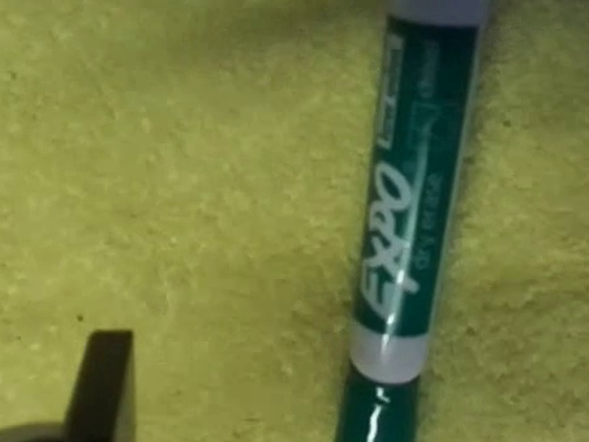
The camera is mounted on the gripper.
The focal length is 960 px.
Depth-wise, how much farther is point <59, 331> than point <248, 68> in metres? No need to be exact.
0.04 metres.
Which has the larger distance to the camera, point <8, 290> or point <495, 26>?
Point <8, 290>.
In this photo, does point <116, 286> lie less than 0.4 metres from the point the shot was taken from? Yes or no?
Yes.
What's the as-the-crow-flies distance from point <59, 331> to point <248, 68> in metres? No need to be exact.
0.09 metres.
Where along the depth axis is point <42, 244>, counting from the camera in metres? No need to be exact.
0.23 metres.
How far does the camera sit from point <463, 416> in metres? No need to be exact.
0.23 metres.
